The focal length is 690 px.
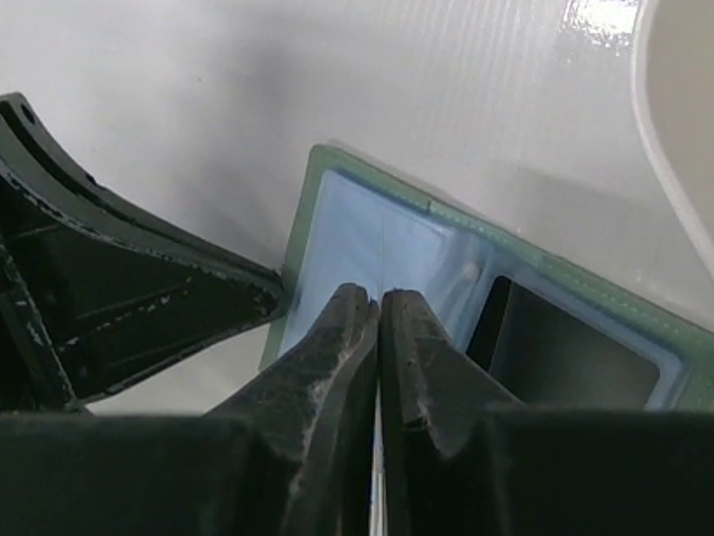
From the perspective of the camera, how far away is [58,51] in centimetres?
39.7

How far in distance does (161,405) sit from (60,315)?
0.142 metres

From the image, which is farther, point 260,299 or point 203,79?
point 203,79

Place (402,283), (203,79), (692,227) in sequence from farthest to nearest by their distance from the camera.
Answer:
(203,79) > (402,283) > (692,227)

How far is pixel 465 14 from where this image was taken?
0.213 meters

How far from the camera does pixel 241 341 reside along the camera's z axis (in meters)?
0.307

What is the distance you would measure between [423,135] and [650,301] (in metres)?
0.091

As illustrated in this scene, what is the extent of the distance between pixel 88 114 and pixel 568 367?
0.299m

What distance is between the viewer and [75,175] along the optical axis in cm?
24.2

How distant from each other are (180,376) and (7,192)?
0.513 feet

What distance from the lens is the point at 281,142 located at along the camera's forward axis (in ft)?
0.909

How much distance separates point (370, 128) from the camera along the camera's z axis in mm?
245

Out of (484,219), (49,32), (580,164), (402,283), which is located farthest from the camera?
(49,32)

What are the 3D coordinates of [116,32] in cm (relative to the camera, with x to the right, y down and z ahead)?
(-12.5, -12.3, 35.3)

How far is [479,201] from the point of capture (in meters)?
0.218

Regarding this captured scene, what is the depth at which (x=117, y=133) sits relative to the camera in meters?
0.361

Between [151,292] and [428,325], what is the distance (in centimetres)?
14.6

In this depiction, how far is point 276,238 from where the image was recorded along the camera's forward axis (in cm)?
28.5

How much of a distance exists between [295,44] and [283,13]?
15mm

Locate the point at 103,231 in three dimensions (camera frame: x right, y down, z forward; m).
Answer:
(-0.081, -0.012, 0.223)

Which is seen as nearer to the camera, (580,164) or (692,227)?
(692,227)

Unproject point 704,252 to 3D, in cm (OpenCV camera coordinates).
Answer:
(5.3, -0.2, 10.1)

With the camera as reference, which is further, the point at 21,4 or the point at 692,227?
the point at 21,4
